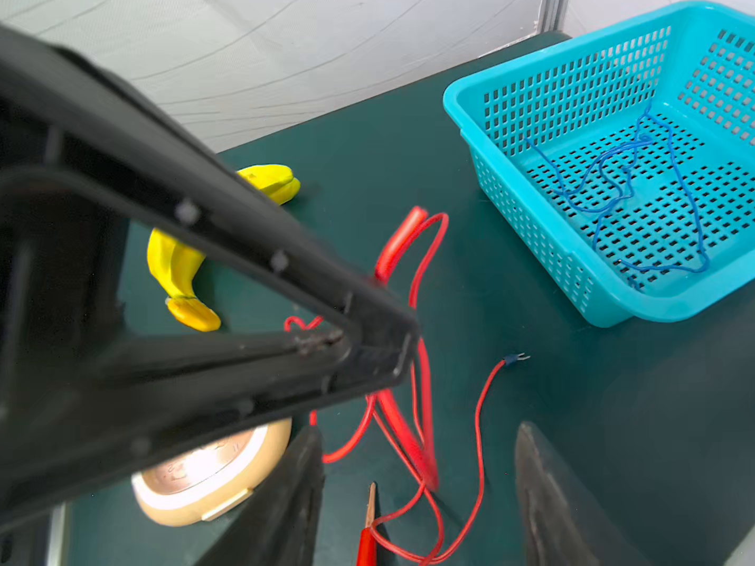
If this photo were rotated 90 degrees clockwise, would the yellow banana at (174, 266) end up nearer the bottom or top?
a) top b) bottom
a
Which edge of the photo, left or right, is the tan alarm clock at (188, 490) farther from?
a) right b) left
a
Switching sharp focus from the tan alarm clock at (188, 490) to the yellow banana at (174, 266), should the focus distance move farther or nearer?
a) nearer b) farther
b
